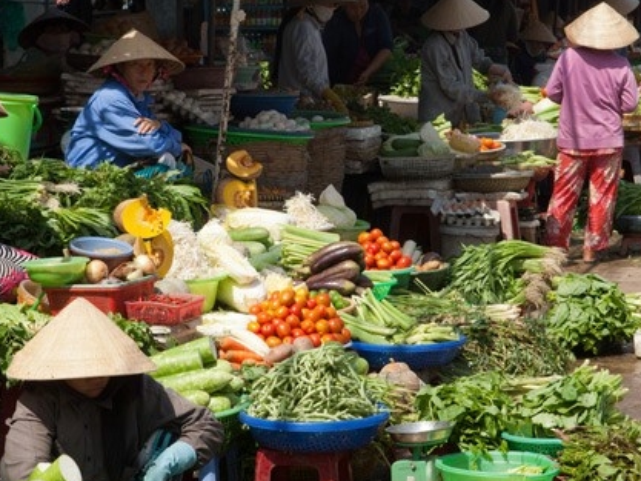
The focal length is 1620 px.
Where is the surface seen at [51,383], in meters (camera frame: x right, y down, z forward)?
(-0.97, 0.52, 5.83)

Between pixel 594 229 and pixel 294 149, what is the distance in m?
3.89

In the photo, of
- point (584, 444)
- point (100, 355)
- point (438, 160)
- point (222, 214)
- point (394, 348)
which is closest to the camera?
point (100, 355)

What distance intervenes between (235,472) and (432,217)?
5.52m

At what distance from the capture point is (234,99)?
12.1 m

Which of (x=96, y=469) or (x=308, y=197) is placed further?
(x=308, y=197)

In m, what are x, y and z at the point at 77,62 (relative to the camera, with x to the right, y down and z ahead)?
(-1.70, -1.25, 11.33)

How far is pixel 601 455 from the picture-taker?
6610 mm

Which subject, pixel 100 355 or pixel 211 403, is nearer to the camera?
pixel 100 355

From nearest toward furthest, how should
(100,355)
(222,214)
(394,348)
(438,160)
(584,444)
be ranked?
(100,355)
(584,444)
(394,348)
(222,214)
(438,160)

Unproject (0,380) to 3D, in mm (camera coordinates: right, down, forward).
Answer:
(-1345, 589, 6803)

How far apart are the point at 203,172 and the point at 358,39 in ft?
22.2

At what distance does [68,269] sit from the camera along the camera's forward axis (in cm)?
734

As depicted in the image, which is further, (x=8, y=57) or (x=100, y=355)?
(x=8, y=57)

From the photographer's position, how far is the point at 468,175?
13.1 metres

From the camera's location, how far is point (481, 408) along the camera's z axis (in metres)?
7.26

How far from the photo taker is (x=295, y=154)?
1131 cm

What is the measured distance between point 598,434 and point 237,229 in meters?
3.71

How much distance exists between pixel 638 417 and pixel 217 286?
2.50 m

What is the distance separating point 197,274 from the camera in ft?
29.0

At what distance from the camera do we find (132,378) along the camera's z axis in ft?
19.8

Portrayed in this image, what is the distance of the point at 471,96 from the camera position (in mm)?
14980

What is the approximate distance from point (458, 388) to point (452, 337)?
1282mm
